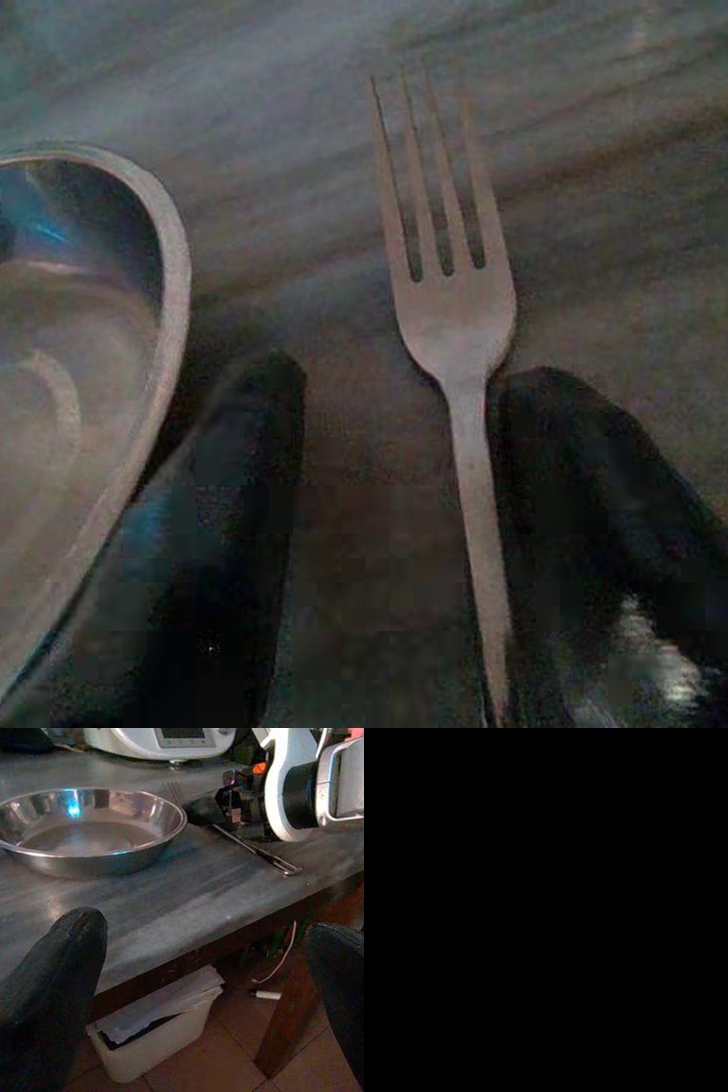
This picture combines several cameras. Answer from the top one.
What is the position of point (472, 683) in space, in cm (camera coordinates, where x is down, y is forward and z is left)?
(4.1, 8.0, -1.4)

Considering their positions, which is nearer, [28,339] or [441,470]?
[441,470]

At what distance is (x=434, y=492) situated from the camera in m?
0.091

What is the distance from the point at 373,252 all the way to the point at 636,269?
0.157 ft

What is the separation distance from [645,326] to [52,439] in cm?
12.0

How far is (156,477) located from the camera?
0.250 ft

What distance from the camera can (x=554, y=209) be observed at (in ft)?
0.388

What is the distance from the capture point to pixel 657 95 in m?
0.129

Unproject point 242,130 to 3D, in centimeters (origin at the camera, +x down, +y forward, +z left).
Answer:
(-6.7, 17.4, 3.6)

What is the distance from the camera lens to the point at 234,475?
78 mm

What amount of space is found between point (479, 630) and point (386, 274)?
6.5 centimetres

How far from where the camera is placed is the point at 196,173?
0.169 meters

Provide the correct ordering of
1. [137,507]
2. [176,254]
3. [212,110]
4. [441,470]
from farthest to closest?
[212,110] → [176,254] → [441,470] → [137,507]

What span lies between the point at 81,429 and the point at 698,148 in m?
0.137

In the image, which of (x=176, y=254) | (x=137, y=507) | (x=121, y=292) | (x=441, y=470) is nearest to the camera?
(x=137, y=507)

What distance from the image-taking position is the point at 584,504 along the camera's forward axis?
0.076 metres

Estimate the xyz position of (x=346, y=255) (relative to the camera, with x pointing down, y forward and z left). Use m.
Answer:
(-0.022, 0.124, 0.004)

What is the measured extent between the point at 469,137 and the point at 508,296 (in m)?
0.038

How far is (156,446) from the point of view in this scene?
0.079 meters

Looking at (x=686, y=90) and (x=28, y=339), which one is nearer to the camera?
(x=686, y=90)

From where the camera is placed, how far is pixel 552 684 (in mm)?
75

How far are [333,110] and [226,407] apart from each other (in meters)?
0.102

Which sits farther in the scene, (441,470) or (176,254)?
(176,254)
